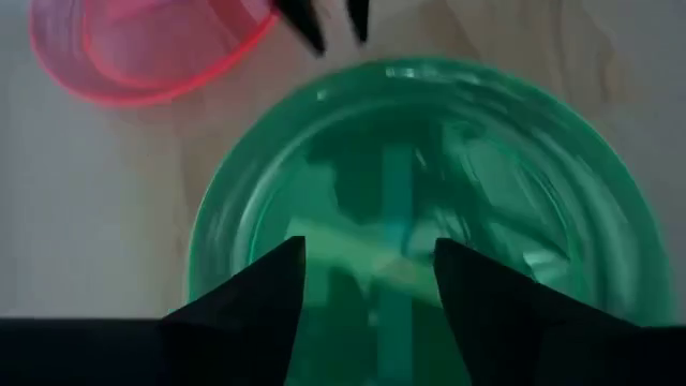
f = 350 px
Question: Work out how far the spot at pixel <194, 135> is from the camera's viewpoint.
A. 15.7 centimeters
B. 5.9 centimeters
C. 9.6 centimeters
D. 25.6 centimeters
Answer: A. 15.7 centimeters

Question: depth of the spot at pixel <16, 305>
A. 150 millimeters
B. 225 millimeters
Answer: A. 150 millimeters

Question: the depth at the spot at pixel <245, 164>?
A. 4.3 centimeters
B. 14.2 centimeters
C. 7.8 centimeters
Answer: B. 14.2 centimeters

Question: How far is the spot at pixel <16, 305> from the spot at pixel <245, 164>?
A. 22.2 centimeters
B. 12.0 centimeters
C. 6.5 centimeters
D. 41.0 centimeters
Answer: B. 12.0 centimeters

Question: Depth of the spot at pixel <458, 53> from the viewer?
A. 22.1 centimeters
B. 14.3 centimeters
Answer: B. 14.3 centimeters

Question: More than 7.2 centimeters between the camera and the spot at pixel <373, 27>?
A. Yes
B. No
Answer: A. Yes

